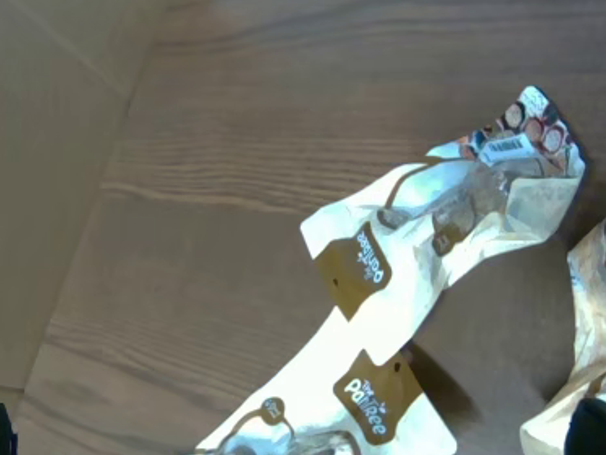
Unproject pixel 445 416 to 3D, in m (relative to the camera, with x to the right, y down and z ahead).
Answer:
(0.104, 0.139, 0.389)

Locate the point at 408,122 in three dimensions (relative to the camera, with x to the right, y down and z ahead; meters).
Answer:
(0.095, -0.096, 0.496)

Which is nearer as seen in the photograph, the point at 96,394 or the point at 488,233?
the point at 488,233

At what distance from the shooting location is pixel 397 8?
0.553 meters

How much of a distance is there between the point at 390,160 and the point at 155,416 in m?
0.328

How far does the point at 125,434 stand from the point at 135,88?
17.12 inches

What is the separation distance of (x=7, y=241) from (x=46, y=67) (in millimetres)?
200

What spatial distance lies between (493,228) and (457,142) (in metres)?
0.094

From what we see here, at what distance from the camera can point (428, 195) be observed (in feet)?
1.460

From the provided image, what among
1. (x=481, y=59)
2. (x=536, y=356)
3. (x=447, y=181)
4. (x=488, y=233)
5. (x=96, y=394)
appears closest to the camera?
(x=536, y=356)

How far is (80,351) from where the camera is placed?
56.0cm

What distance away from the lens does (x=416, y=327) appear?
421mm

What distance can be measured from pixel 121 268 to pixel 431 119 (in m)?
0.362

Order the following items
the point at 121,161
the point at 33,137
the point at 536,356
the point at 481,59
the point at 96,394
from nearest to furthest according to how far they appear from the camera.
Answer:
the point at 536,356
the point at 481,59
the point at 96,394
the point at 33,137
the point at 121,161

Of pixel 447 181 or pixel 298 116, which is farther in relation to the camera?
pixel 298 116

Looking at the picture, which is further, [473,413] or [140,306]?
[140,306]

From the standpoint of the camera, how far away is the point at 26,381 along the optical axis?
57.9 cm

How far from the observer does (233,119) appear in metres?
0.593

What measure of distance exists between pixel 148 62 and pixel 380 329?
49.5 cm

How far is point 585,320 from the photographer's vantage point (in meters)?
0.367

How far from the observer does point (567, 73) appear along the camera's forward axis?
0.451 metres

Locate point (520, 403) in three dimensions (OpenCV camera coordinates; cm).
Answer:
(15.0, 12.3, 37.3)

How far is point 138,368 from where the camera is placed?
20.45 inches
